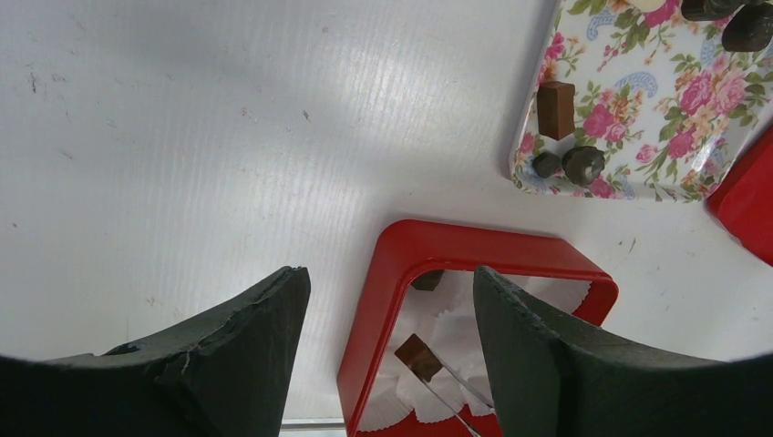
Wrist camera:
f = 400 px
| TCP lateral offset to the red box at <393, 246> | right by 0.2 cm |
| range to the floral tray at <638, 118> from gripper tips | 25.8 cm |
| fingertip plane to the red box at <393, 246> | 7.9 cm |
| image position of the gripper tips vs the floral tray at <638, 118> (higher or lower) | lower |
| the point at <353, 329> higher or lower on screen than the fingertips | lower |
